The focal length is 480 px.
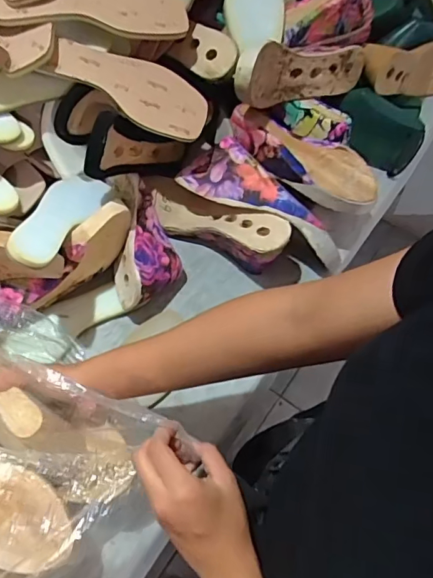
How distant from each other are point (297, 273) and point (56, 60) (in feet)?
1.36

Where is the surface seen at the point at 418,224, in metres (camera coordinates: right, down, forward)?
(0.554, -0.181, 1.407)

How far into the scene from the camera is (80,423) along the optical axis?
501 mm

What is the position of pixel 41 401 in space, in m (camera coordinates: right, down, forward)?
(-0.182, 0.116, 0.482)

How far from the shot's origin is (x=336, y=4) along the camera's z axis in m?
0.67

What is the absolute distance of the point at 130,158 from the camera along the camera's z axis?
641mm

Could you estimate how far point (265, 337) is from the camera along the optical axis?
414 mm

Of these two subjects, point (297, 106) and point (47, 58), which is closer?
point (47, 58)

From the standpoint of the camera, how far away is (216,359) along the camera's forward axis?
1.425 ft

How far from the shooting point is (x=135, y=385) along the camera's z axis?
0.46 m

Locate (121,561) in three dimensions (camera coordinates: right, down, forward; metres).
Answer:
(-0.103, 0.285, 0.507)

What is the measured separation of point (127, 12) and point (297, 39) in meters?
0.25

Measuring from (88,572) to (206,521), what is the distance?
0.23 metres

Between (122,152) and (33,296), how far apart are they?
0.722ft

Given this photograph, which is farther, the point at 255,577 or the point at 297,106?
the point at 297,106

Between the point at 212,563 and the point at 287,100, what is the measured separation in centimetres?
57.6

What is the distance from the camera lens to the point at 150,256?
0.61m

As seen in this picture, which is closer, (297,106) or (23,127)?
(23,127)

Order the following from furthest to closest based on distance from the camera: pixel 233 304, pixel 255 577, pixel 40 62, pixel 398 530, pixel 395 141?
pixel 395 141, pixel 40 62, pixel 233 304, pixel 255 577, pixel 398 530

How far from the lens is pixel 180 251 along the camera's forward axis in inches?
27.42

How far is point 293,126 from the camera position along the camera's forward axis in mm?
698

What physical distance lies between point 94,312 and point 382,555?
0.43 metres

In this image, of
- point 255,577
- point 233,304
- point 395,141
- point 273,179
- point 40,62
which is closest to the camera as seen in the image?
point 255,577
